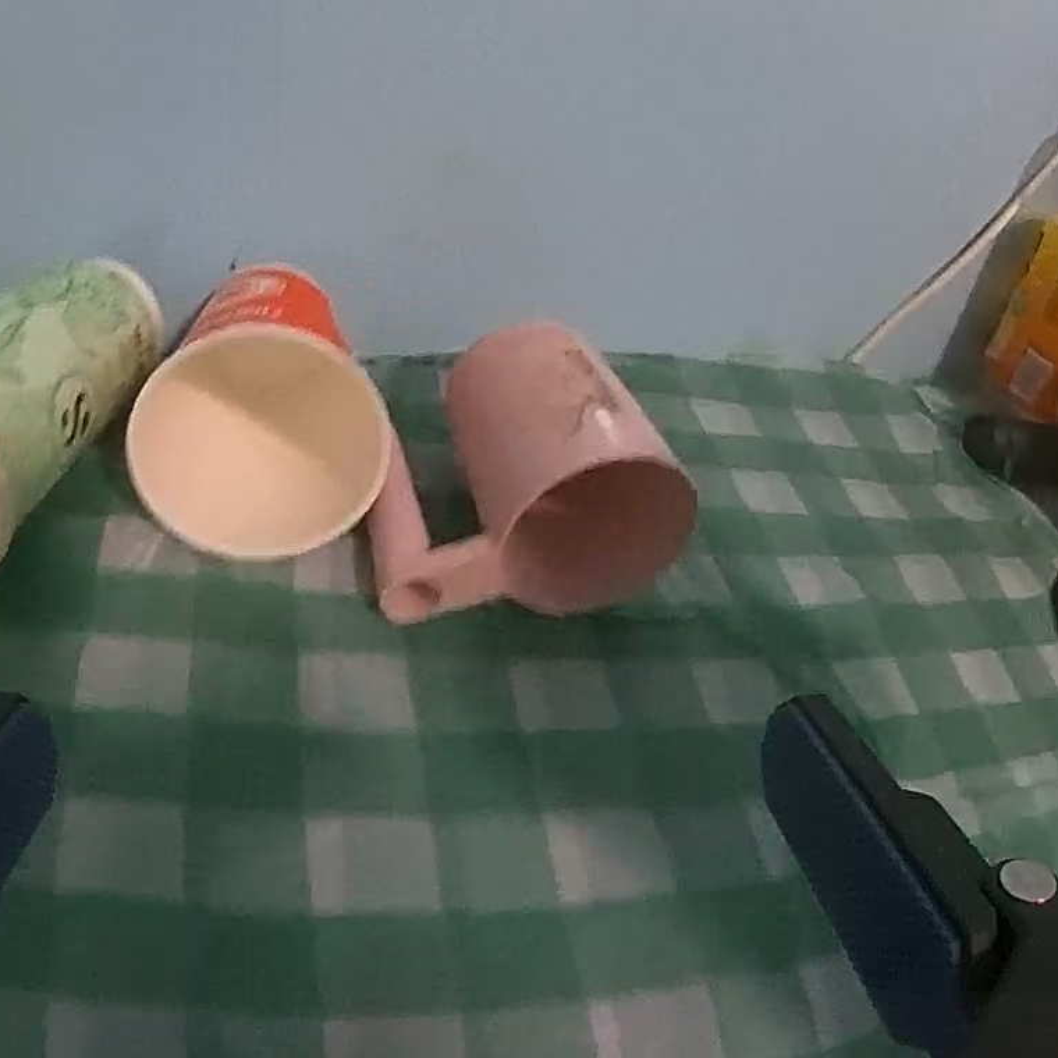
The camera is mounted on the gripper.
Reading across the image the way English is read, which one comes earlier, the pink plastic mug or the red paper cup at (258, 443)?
the red paper cup
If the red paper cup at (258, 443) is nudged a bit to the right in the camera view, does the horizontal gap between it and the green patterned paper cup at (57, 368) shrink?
no
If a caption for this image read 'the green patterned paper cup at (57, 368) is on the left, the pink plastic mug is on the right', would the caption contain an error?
no
